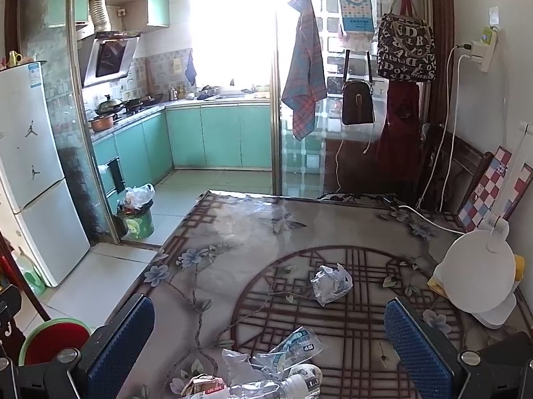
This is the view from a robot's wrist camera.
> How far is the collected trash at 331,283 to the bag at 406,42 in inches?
34.5 in
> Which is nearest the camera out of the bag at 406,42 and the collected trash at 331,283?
the collected trash
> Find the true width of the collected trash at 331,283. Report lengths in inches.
2.8 in
